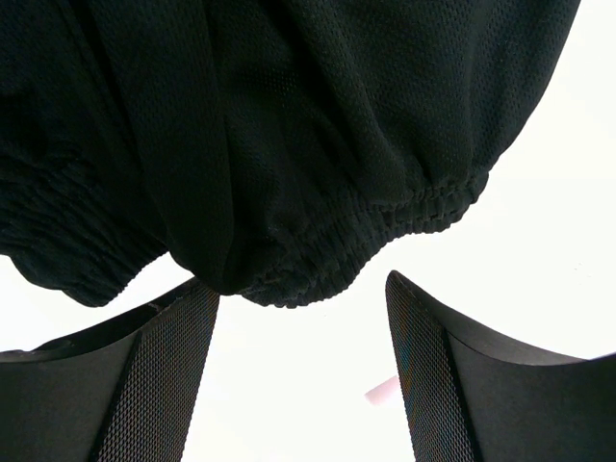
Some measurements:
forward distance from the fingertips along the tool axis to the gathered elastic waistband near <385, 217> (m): 0.010
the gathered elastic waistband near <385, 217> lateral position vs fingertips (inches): right 1.2
